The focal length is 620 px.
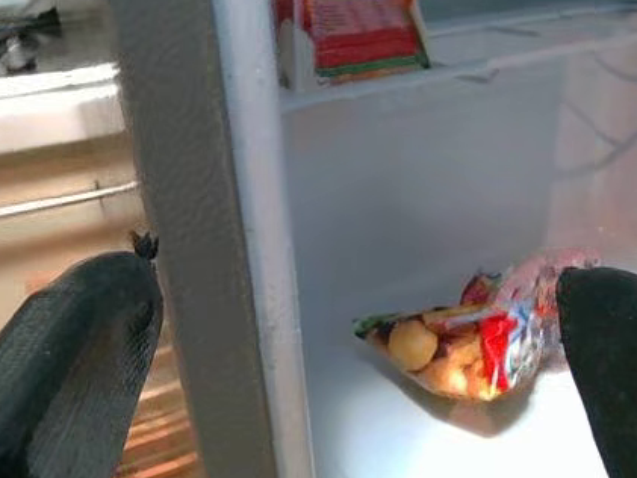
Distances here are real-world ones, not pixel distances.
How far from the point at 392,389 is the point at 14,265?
0.393m

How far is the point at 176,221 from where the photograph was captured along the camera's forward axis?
5.77 inches

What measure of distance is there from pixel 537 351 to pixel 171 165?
9.96 inches

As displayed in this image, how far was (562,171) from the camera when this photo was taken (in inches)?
18.48

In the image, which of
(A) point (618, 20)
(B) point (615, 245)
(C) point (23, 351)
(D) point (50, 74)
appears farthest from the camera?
(D) point (50, 74)

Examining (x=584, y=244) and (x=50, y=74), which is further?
(x=50, y=74)

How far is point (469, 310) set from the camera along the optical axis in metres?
0.346

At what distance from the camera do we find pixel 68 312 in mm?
72

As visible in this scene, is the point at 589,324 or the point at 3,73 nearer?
the point at 589,324

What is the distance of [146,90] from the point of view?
130 millimetres

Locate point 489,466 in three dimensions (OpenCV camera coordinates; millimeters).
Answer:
(85, 113, 307)

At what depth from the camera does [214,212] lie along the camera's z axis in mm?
149

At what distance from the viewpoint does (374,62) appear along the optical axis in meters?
0.266

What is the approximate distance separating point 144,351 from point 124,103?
0.198 ft

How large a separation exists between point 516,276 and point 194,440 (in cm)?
23.4

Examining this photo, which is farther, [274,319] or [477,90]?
[477,90]

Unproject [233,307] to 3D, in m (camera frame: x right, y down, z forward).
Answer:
(-0.023, 0.018, 0.164)

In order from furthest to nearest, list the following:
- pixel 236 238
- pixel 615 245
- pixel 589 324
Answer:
1. pixel 615 245
2. pixel 236 238
3. pixel 589 324

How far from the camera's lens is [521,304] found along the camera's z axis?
33.6 centimetres

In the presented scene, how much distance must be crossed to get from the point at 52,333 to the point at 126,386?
2.1 centimetres

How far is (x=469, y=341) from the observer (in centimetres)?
32.1

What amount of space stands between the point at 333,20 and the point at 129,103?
0.486 feet

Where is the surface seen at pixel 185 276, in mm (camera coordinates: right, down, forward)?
(-33, 9, 154)
